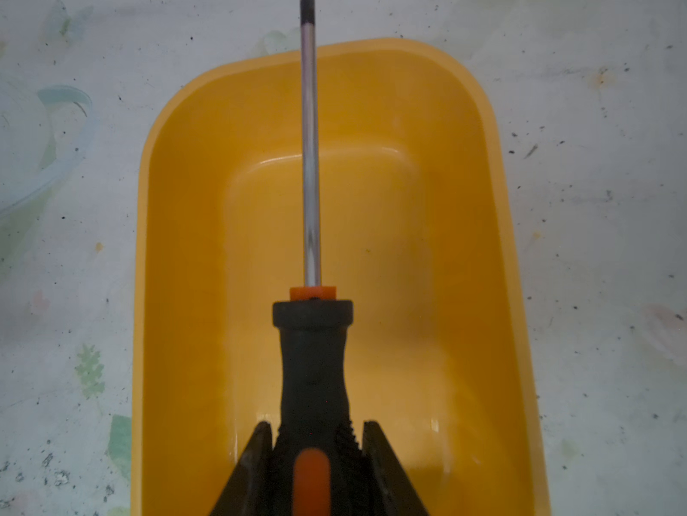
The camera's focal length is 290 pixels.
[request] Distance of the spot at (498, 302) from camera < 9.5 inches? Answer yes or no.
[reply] yes
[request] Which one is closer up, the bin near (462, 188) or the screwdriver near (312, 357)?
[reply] the screwdriver
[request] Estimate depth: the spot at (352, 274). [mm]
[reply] 184 millimeters
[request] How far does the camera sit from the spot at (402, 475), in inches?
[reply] 2.6 inches
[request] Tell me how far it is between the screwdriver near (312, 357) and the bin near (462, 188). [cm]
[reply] 11.1 centimeters
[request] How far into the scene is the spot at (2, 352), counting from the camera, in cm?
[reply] 19.0 centimeters
